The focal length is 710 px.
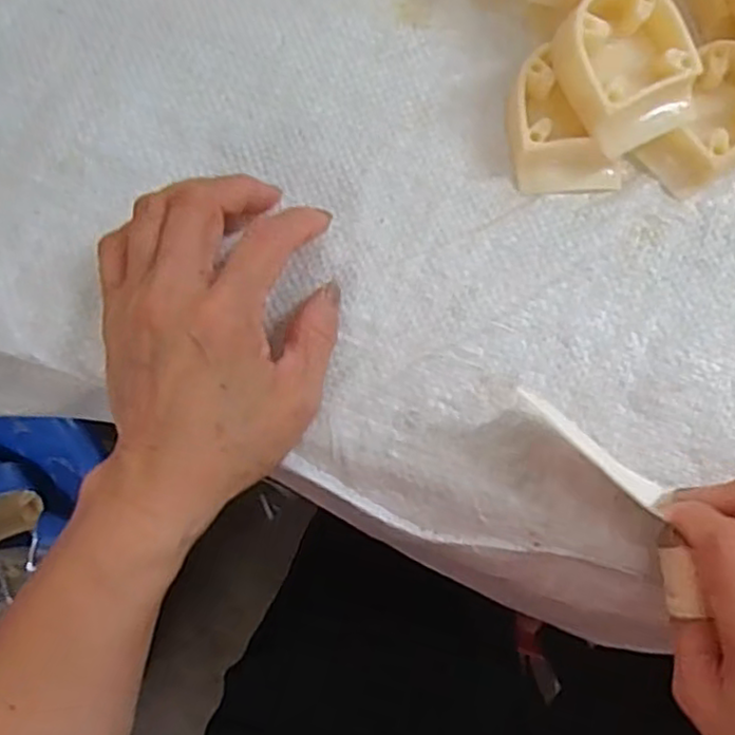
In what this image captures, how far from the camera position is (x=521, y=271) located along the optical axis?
304 millimetres

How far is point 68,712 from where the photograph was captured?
0.25 meters

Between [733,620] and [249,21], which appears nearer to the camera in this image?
[733,620]

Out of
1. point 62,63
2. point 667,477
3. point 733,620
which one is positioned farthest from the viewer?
point 62,63

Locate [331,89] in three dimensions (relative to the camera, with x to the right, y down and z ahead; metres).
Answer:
(-0.016, -0.124, 0.323)

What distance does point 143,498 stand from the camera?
26.0cm

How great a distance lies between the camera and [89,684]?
9.86 inches

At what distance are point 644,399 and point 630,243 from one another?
0.225 feet

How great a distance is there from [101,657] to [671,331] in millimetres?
257

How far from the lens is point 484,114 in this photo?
322mm

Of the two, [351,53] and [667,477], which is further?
[351,53]

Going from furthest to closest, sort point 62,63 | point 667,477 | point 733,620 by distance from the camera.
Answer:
point 62,63 → point 667,477 → point 733,620

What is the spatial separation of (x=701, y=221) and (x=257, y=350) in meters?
0.20

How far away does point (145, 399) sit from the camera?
261 millimetres

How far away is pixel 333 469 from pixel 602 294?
137 mm

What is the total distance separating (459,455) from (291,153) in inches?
5.99

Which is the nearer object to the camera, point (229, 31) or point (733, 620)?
point (733, 620)

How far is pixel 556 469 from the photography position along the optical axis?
28.6 cm

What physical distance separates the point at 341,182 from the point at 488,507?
15.4 centimetres

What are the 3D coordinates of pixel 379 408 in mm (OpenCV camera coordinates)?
(5, 17, 293)

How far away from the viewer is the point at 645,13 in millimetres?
286

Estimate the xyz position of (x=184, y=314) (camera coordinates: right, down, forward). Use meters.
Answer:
(-0.063, -0.018, 0.250)

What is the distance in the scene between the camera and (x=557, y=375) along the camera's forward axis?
296 millimetres
